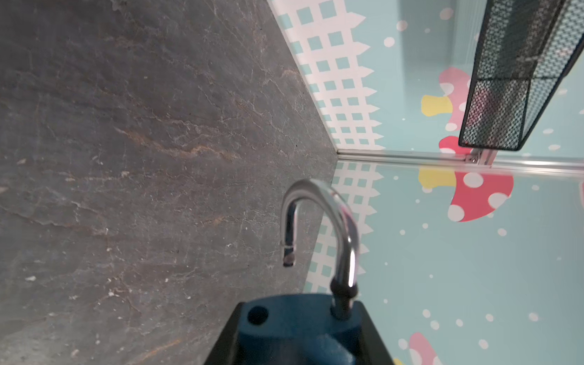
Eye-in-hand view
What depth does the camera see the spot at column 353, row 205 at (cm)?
80.0 cm
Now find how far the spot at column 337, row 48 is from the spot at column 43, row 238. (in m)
0.560 m
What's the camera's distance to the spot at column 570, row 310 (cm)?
48.9 cm
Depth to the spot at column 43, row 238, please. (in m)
0.215 m
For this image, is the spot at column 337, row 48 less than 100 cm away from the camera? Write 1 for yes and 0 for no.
1
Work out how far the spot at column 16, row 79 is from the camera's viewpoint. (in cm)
19.3 cm
